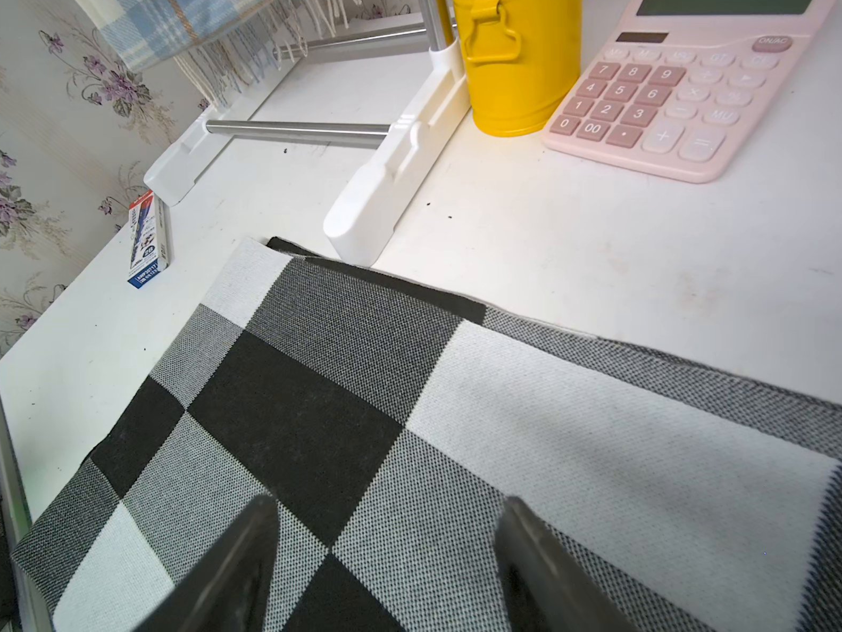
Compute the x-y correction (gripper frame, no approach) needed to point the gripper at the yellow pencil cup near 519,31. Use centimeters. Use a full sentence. It's 9.4 centimeters right and 13.8 centimeters up in the gripper's frame.
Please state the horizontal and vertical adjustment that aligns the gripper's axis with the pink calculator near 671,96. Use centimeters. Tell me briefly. Shift 19.7 centimeters right and 10.1 centimeters up.
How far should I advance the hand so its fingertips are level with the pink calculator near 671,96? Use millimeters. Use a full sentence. The axial distance from the jaws to the pink calculator near 671,96 is 217 millimeters.
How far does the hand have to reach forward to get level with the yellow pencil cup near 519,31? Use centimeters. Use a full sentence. Projected onto the approach axis, the distance from the fingertips to the yellow pencil cup near 519,31 comes to 23.8 centimeters.
